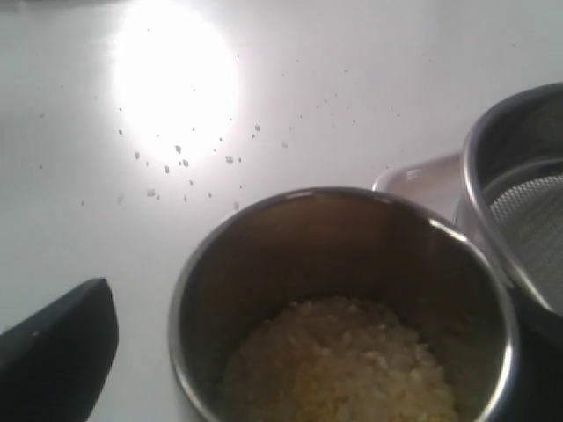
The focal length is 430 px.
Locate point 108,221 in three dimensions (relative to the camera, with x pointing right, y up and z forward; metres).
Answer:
(-0.084, -0.013, 0.213)

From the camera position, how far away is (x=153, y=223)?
21.1cm

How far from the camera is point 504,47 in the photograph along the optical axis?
36.9 cm

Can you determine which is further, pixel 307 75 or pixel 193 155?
pixel 307 75

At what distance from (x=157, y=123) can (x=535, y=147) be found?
0.707ft

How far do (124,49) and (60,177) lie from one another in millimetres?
185

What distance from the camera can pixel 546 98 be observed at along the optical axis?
0.187 metres

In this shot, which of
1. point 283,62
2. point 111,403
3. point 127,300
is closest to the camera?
point 111,403

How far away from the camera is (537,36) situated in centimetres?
38.8

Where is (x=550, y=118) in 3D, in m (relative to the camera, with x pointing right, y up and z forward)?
(0.120, 0.034, 0.195)

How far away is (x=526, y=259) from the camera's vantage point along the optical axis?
0.584ft

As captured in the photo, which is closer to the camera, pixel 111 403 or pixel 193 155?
pixel 111 403

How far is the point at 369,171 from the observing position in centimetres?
23.8

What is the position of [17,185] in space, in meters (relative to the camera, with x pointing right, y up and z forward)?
(-0.142, 0.004, 0.236)

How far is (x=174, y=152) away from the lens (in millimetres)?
258

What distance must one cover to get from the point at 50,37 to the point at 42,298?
1.059 ft

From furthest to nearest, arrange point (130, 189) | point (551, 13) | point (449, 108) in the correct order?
1. point (551, 13)
2. point (449, 108)
3. point (130, 189)

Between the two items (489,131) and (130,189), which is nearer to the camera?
(489,131)

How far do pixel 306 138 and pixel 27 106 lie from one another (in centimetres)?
19.8

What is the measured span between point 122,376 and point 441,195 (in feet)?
0.537

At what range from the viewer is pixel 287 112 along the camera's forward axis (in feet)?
0.959

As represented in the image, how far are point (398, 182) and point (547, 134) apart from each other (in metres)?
0.069

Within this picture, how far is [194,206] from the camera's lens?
22.0 cm
